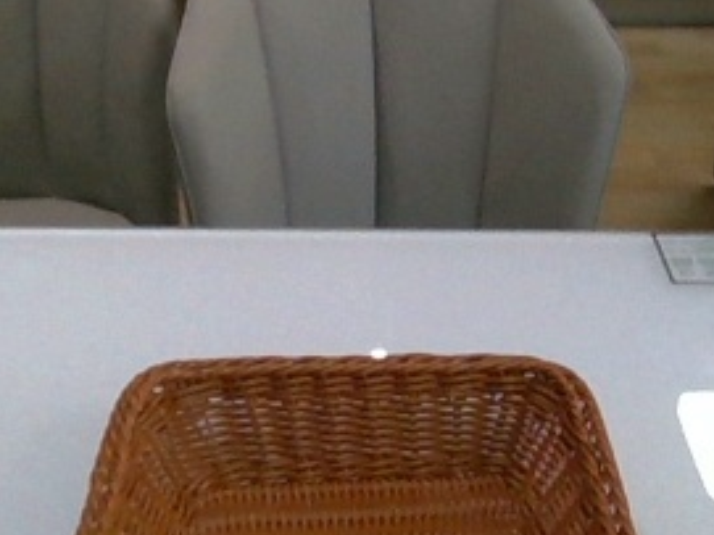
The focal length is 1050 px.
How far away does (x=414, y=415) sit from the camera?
1.813 ft

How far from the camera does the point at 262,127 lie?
1090 mm

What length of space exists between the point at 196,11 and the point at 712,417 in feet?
2.124

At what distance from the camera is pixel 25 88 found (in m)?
1.379

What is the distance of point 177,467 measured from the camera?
1.772 feet

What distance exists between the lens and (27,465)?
0.586 meters

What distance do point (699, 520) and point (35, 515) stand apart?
352 mm

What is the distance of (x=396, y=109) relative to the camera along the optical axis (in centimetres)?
112.6

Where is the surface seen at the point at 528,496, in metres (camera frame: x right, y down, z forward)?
(0.088, 0.118, 0.538)

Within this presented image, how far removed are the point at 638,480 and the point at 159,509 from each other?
0.858ft

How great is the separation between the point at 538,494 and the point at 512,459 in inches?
1.17

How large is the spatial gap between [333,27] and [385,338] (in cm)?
49.3

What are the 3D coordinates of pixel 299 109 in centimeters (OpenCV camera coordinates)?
(-6.1, -16.5, 110.9)

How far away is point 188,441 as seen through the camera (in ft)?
1.795

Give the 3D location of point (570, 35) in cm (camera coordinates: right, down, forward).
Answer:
(20.8, -22.6, 103.7)

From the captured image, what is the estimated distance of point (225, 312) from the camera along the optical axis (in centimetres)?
72.3

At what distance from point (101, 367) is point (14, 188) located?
2.842 feet

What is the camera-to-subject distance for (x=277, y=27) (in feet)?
3.532
